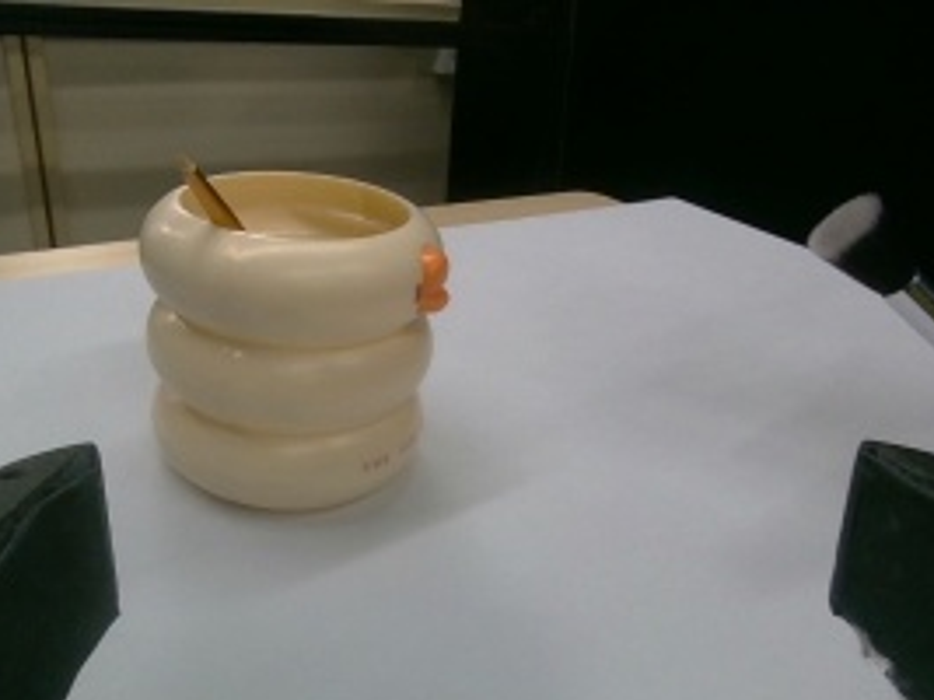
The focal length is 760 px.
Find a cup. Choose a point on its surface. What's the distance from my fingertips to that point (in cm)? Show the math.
Where the fingertips would meet: at (460, 470), depth ≈ 11.4 cm
Cup: at (285, 344), depth ≈ 23.4 cm
Forward = object depth − fingertip depth = 23.4 − 11.4 = 12.0 cm
Right of the fingertips ≈ -4.4 cm
Down from the fingertips ≈ -3.1 cm
Straight-line distance = √(forward² + right² + down²) = √(12.0² + (-4.4)² + (-3.1)²) = 13.2 cm
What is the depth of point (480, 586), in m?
0.252
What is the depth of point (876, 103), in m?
1.046
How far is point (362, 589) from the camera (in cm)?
24.5
